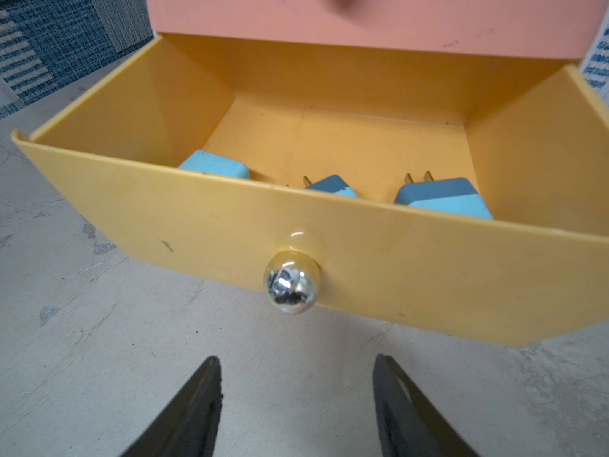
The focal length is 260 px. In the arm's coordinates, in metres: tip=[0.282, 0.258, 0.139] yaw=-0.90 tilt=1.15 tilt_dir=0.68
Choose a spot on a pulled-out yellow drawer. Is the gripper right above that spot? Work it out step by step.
Pulled-out yellow drawer: pixel (367, 115)
Spot straight below the gripper: (303, 413)
Gap right in the picture ≈ 0.052 m
Gap up in the picture ≈ 0.170 m
Picture right, in the arm's axes = (cos(yaw), sin(yaw)) = (cos(-0.90), sin(-0.90)) = (0.622, -0.783)
Picture up, in the arm's axes = (-sin(yaw), cos(yaw)) = (0.783, 0.622)
Move = gap right × picture right + gap up × picture up = 0.052 × (0.622, -0.783) + 0.170 × (0.783, 0.622) = (0.165, 0.065) m
New position = tip + move = (0.282, 0.258) + (0.165, 0.065) = (0.447, 0.323) m
Distance to move = √(0.165² + 0.065²) = 0.177 m
Lined up (within 0.02 m)? 0.177 ≥ 0.02, so no
